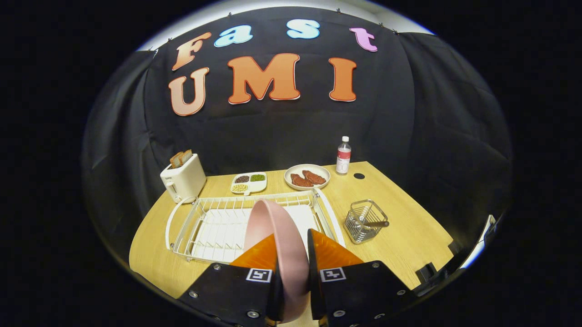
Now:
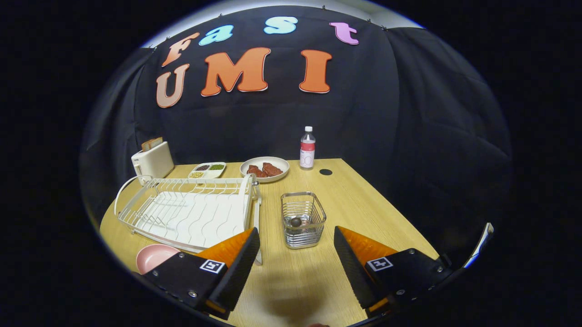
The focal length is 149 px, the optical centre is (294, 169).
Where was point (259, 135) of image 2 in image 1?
[293, 143]
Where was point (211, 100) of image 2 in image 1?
[239, 108]
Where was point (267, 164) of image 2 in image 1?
[307, 172]
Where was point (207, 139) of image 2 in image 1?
[238, 148]
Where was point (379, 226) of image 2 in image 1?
[410, 220]
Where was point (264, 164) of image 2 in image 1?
[304, 172]
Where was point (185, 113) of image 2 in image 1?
[210, 122]
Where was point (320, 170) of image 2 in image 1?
[354, 175]
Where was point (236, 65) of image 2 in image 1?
[265, 71]
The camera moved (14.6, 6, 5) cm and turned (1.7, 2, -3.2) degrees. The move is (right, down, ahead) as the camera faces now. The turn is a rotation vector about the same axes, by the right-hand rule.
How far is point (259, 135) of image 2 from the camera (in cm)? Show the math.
Same point in image 1: (293, 143)
Lens distortion: too large to triangulate
Depth ≈ 69.4 cm
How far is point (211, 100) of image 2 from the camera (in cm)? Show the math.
Same point in image 1: (239, 108)
Lens distortion: too large to triangulate
Depth ≈ 56.6 cm
